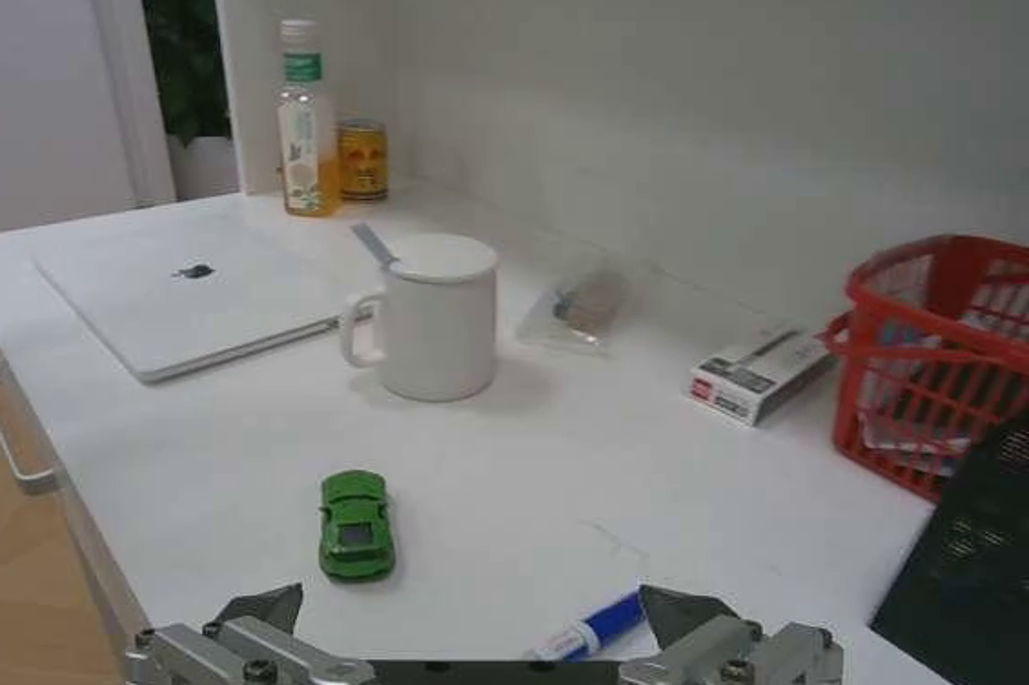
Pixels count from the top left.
Q: What's the minimum gripper opening that fits around the tiny green toy car, in centimeters?
A: around 3.5 cm
Q: Would a 23 cm slot accommodate the white mug widthwise?
A: yes
Q: What distance is there between the white mug near column 436, row 301 and the tiny green toy car near column 356, row 511, in centimeters?
A: around 16.7 cm
Q: Of the two, the white mug and the tiny green toy car, which one is farther back?
A: the white mug
